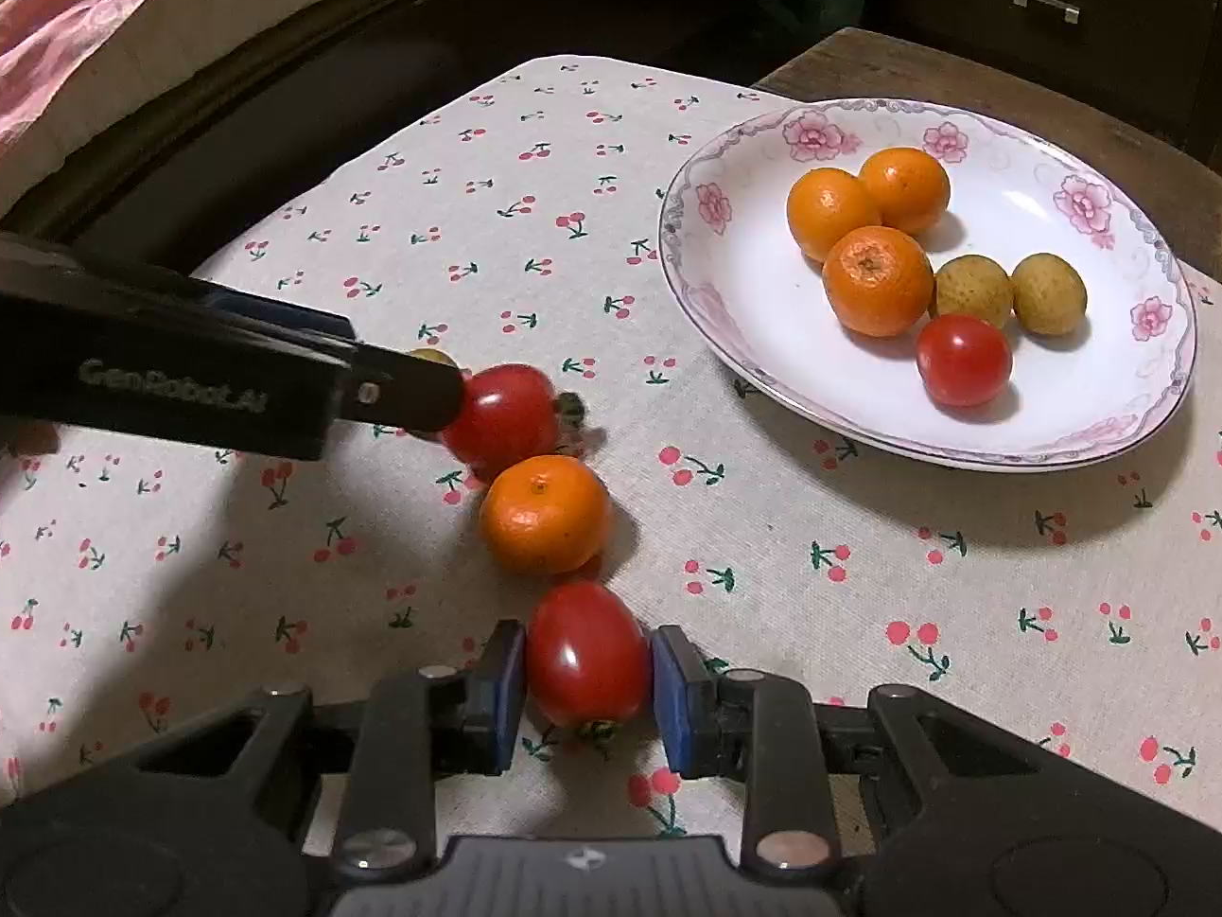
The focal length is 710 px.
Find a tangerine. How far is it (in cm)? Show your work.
Position in the image: (546, 513)
Edges: (479, 506), (610, 523)
Span in pixels = sqrt((610 - 479)^2 + (523 - 506)^2) = 132 px
Actual span ≈ 3.4 cm
Depth = focal length * actual span / span in pixels = 710 * 3.4 / 132 = 18.3 cm
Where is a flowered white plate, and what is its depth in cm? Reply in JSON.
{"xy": [1052, 454], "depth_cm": 14.5}
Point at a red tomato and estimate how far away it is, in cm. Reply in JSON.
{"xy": [585, 664], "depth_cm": 13.6}
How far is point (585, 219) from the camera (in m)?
0.277
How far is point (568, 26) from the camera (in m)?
0.460
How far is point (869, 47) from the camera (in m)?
0.366
